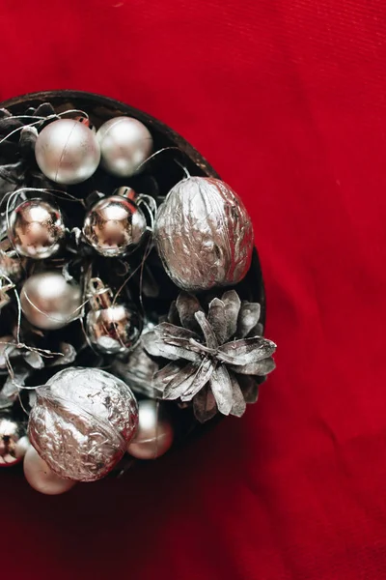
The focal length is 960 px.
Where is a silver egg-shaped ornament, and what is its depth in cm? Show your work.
Location: (204, 234)
Endpoints: (193, 177), (213, 286)
Size in pixels = sqrt((213 - 193)^2 + (286 - 177)^2) = 111 px
Physical size ≈ 4.0 cm
Depth = focal length * physical size / size in pixels = 960 * 4.0 / 111 = 34.6 cm
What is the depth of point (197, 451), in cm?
42.5
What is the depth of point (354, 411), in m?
0.430
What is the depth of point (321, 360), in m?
0.431
